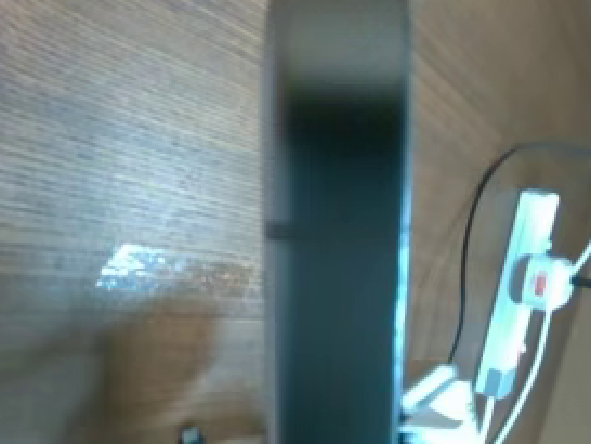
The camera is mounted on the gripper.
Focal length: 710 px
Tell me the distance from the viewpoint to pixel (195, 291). ~12.2 in
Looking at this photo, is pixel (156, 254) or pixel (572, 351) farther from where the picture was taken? Pixel (572, 351)
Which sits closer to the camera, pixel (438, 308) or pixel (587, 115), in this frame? Pixel (438, 308)
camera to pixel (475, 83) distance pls ~19.6 in
